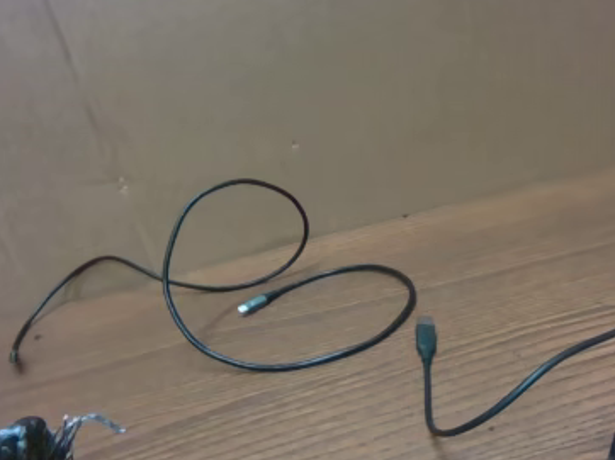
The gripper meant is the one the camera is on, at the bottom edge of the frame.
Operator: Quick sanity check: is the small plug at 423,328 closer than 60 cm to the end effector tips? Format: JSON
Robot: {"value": true}
